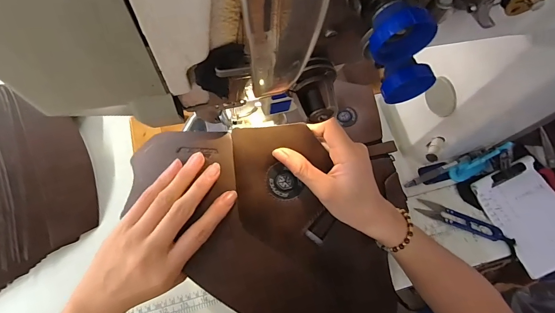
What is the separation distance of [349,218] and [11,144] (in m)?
0.433

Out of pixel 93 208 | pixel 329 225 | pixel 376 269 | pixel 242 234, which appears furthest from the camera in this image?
pixel 93 208

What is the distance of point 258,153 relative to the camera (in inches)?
11.72

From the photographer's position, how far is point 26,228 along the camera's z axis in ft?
1.280

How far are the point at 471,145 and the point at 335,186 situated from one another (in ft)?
1.018

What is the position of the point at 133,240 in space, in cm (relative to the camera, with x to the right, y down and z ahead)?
(-11.4, 6.6, 24.9)

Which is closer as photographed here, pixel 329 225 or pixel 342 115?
pixel 329 225

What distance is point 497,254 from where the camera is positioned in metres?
0.425

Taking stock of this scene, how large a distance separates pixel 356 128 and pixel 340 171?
0.206 m

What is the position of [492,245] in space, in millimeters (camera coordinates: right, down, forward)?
(294, 122, 430)

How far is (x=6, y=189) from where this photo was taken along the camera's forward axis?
1.294 feet

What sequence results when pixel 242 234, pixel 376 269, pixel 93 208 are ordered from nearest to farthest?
pixel 242 234 < pixel 376 269 < pixel 93 208

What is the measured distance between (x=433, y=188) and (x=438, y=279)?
17.4 centimetres

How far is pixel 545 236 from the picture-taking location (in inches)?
16.83

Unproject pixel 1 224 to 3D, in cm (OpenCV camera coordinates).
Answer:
(-33.7, 8.3, 38.4)

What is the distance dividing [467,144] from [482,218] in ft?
0.357

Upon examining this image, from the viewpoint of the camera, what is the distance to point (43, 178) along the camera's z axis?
405mm

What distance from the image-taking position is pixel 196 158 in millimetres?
278

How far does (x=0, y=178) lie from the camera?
1.299ft

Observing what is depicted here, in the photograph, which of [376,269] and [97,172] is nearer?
[376,269]

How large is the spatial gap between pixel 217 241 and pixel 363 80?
0.368 metres

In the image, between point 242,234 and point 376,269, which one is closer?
point 242,234

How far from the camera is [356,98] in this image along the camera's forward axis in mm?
478
